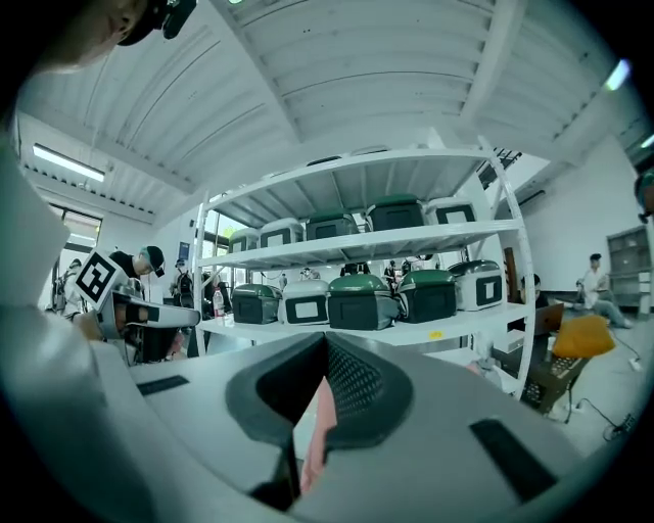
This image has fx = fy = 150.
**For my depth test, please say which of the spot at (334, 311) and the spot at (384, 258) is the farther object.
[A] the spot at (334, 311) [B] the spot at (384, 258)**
B

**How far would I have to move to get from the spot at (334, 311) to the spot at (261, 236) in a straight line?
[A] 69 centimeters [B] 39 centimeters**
A

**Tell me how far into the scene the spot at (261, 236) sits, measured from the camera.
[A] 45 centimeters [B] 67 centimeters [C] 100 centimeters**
C

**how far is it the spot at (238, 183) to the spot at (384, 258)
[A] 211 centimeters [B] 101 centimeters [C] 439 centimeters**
A

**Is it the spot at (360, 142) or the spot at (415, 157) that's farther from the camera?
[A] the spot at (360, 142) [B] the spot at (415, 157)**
A

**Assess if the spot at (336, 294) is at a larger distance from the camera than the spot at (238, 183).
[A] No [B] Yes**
A

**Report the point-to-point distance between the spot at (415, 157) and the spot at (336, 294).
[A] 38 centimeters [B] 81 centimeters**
B

